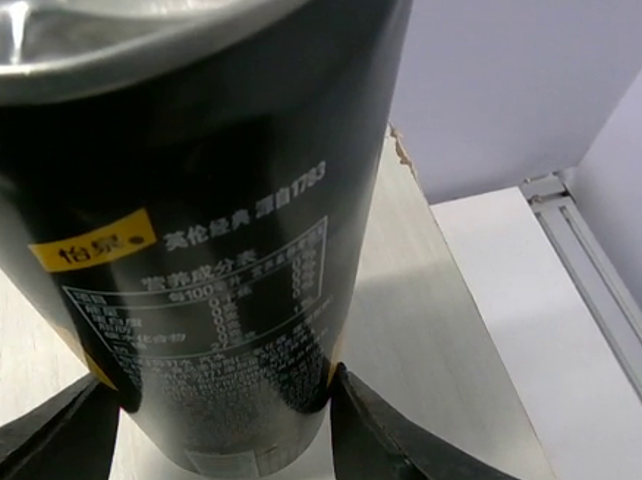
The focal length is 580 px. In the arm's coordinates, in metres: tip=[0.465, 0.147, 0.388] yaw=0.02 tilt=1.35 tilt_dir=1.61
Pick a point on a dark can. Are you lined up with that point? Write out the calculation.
Dark can: at (203, 256)
Spot straight below the gripper: (223, 383)
Offset right in the image: about 0.009 m (as if seen from straight overhead; perspective puts the point's pixel left of the landing spot)
Offset up in the image: about -0.016 m (as if seen from straight overhead; perspective puts the point's pixel above the landing spot)
Image right, in the arm's axes = (cos(yaw), sin(yaw)) = (cos(0.02), sin(0.02)) = (1.000, 0.020)
Image up, in the arm's axes = (-sin(yaw), cos(yaw)) = (-0.020, 1.000)
Move = offset right * image right + offset up * image up = 0.009 * (1.000, 0.020) + (-0.016) * (-0.020, 1.000) = (0.009, -0.016) m
Goal = tip + move = (0.465, 0.147) + (0.009, -0.016) = (0.474, 0.131) m
Distance to move = sqrt(0.009^2 + (-0.016)^2) = 0.018 m
Lined up (within 0.02 m)? 0.018 < 0.02, so yes
